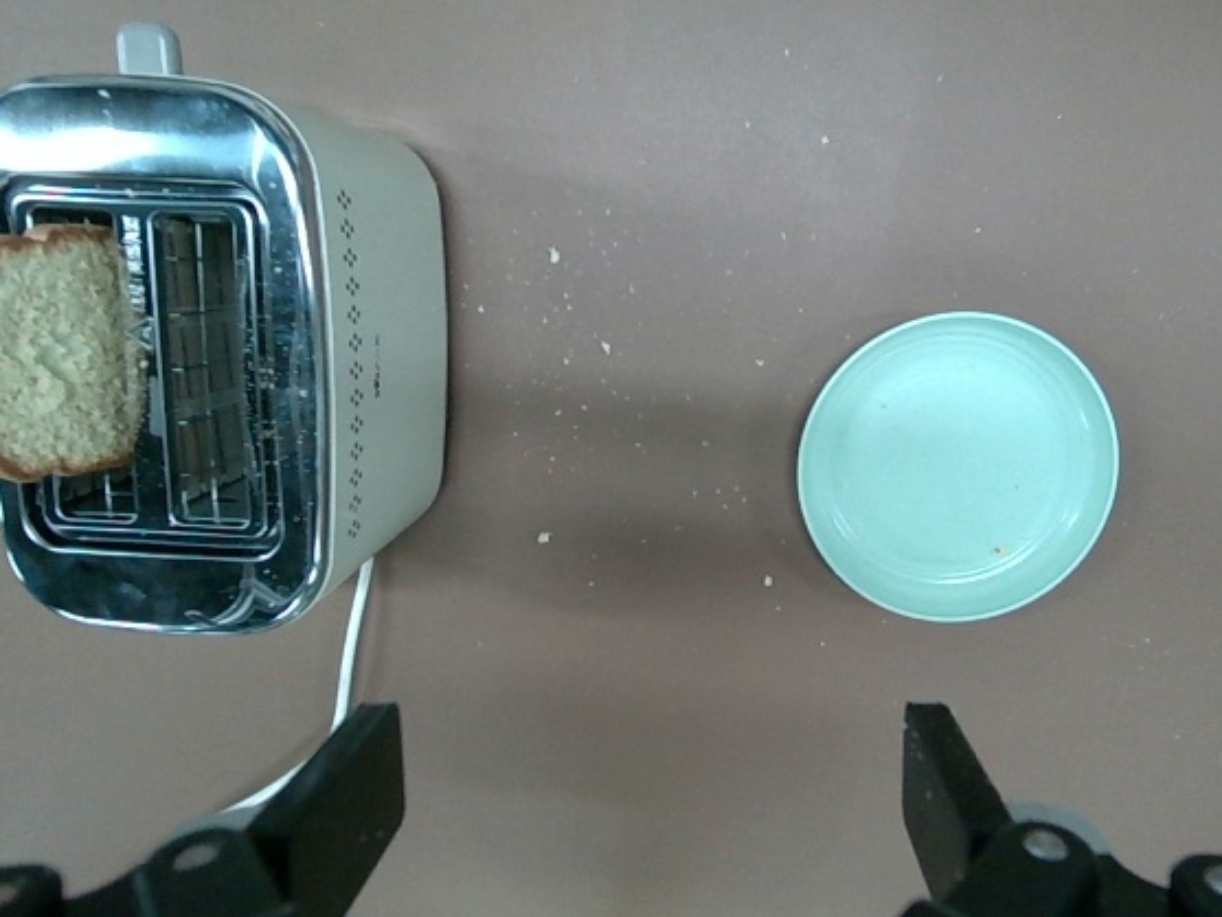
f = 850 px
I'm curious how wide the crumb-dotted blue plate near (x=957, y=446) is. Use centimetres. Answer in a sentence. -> It measures about 19.9 centimeters.
